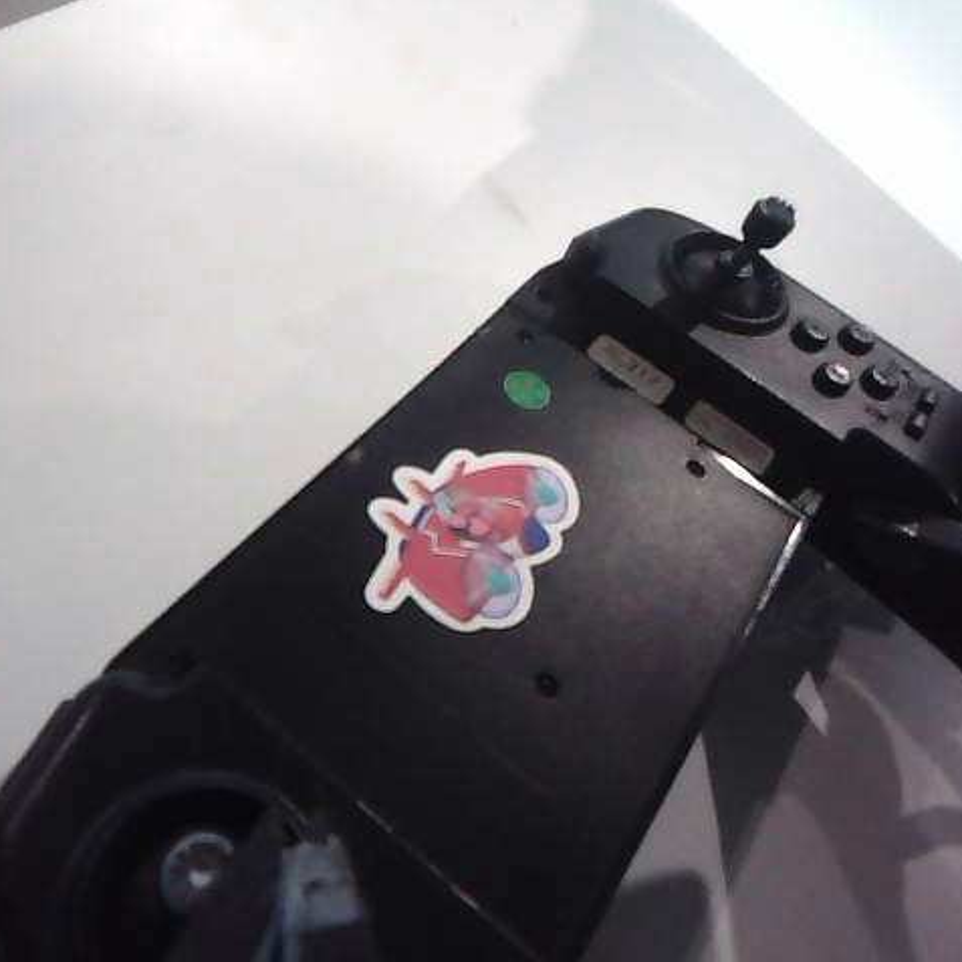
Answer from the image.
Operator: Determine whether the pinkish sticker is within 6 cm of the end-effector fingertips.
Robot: no
